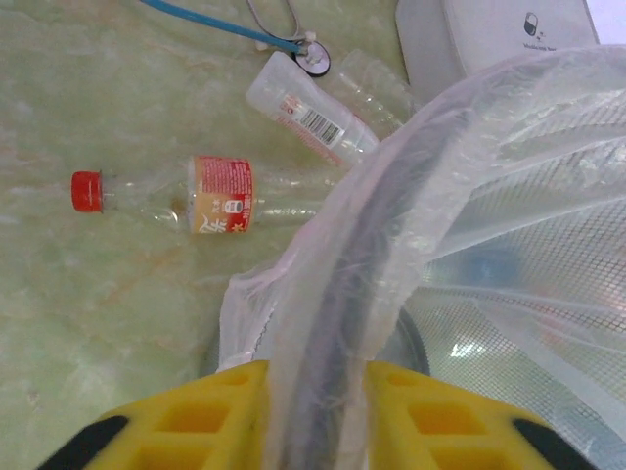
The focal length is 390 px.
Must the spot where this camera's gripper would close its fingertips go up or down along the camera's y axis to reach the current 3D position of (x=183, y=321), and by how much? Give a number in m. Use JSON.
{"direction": "down", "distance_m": 0.041}

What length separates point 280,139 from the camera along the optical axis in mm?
390

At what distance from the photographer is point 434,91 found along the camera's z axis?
435 mm

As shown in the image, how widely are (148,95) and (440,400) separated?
364 mm

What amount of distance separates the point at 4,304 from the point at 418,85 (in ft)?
1.499

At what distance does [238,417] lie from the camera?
6.4 cm

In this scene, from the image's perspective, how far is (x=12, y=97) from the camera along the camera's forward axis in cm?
30.6

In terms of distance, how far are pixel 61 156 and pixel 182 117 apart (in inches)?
4.15

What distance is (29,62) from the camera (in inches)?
12.48

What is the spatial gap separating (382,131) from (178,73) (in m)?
0.226

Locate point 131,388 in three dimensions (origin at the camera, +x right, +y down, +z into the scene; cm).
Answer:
(-13.7, 11.6, 28.8)

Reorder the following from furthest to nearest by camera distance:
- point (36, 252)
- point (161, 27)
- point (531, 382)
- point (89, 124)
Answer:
1. point (161, 27)
2. point (89, 124)
3. point (36, 252)
4. point (531, 382)

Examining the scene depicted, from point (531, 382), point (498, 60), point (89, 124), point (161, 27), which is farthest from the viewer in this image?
point (498, 60)

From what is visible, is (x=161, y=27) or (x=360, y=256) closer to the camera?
(x=360, y=256)

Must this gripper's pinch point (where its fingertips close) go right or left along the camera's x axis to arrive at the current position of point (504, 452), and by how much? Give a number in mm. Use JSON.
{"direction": "right", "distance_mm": 27}

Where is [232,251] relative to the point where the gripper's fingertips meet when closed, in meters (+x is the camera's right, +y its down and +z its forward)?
(-0.073, -0.015, 0.249)

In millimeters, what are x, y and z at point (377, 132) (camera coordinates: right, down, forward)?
(73, -117, 439)

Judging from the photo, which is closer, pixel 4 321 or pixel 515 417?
pixel 515 417

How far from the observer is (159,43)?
0.365 m

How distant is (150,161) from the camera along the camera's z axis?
0.335 metres

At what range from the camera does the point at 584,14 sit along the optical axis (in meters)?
0.505

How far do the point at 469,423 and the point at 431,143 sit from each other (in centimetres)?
6.3

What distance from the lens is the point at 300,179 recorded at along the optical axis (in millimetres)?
385

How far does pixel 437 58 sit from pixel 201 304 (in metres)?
0.361

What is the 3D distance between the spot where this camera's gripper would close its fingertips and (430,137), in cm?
6.2

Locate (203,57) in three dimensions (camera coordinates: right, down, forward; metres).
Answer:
(-0.109, -0.176, 0.380)

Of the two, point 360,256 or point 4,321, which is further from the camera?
point 4,321
